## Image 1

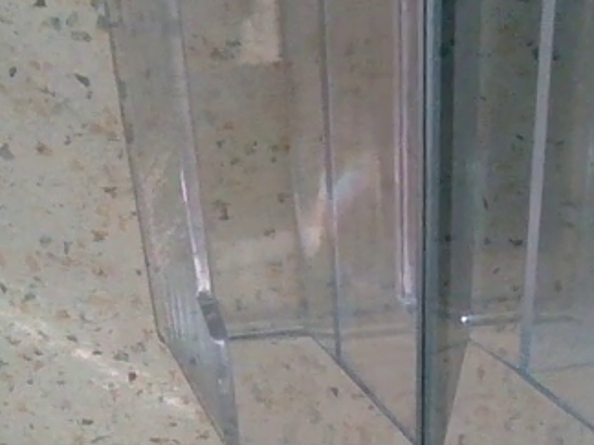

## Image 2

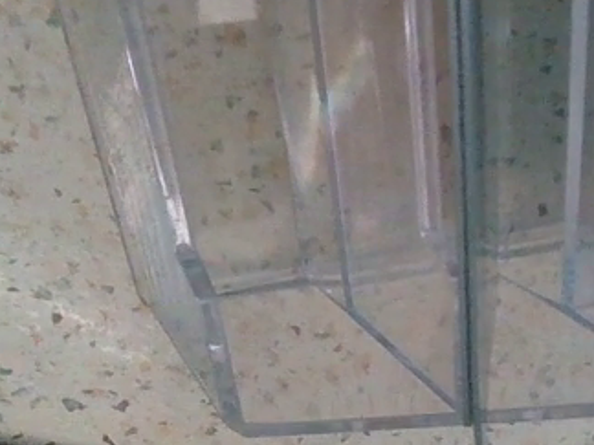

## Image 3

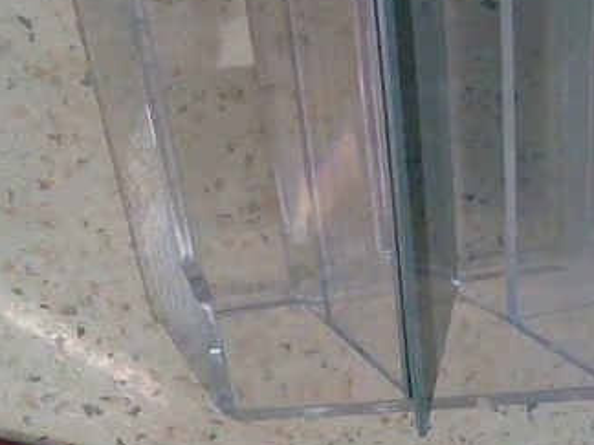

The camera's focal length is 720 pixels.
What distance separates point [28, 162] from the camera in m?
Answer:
0.15 m.
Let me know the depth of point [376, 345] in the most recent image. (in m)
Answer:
Close to 0.17 m.
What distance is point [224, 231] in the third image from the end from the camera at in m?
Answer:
Roughly 0.16 m.
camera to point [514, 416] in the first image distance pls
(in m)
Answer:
Somewhere near 0.17 m.
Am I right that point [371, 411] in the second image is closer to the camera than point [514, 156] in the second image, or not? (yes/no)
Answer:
no
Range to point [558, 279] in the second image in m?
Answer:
The depth is 0.15 m.
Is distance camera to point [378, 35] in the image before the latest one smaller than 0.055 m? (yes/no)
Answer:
no
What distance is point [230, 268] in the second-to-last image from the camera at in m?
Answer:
Maybe 0.14 m.
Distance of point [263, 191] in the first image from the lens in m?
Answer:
That's 0.15 m.
